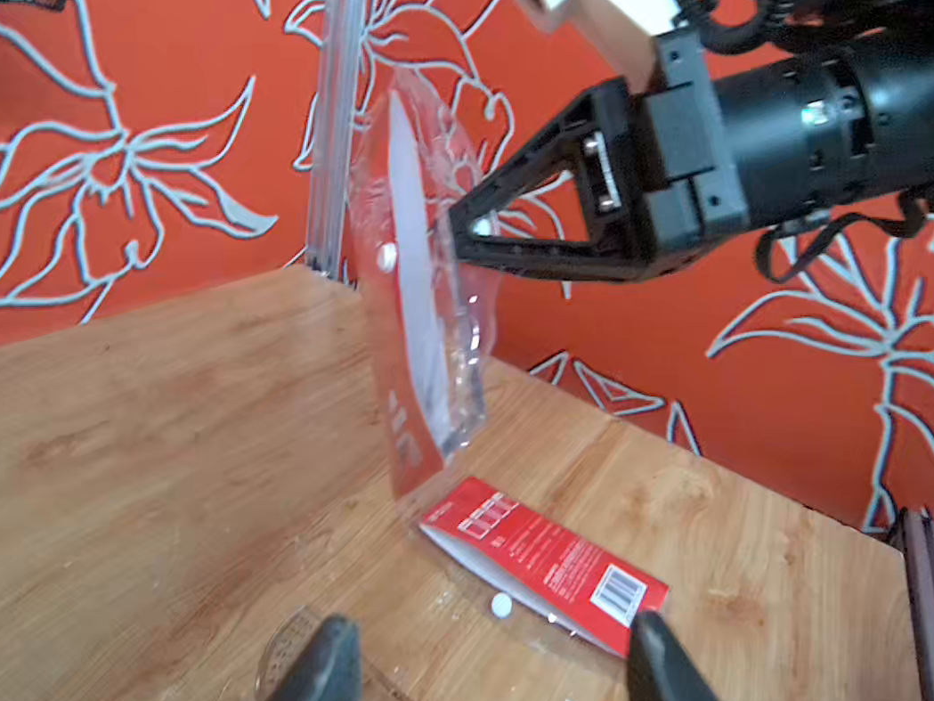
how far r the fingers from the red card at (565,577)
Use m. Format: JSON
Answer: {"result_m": 0.317}
